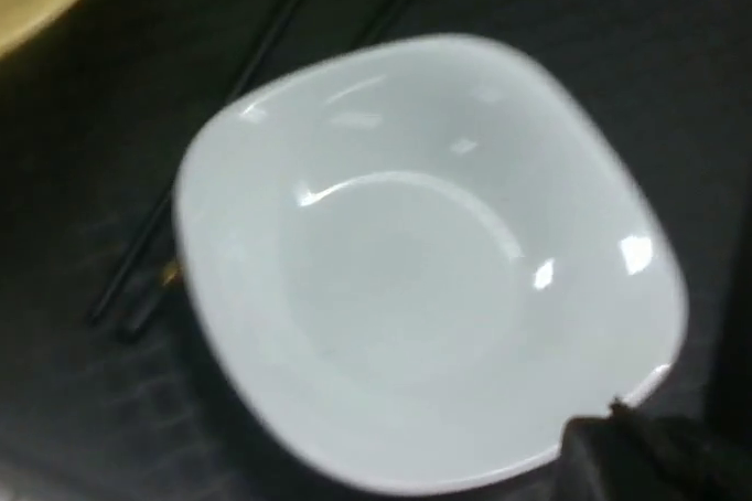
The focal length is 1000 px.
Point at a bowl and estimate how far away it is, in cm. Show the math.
Pixel: (438, 288)
Edges: (323, 63), (527, 470)
Size in the image = sqrt((527 - 323)**2 + (470 - 63)**2) = 455 px
Real size ~ 13.2 cm
Distance from the camera = focal length * real size / size in the image = 1000 * 13.2 / 455 = 29.0 cm
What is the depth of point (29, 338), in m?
0.295
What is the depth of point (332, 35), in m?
0.348
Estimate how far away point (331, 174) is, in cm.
31.4
